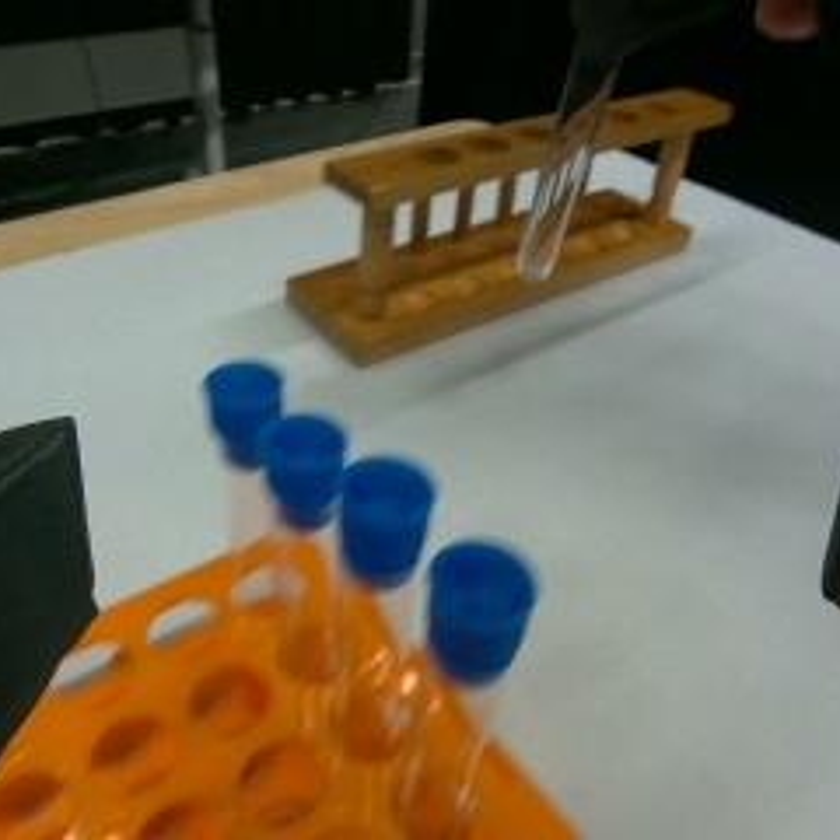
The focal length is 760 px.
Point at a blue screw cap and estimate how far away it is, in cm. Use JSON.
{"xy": [386, 484], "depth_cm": 12.8}
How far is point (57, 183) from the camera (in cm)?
192.6
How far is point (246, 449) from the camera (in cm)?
15.7
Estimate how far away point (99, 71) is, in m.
1.646
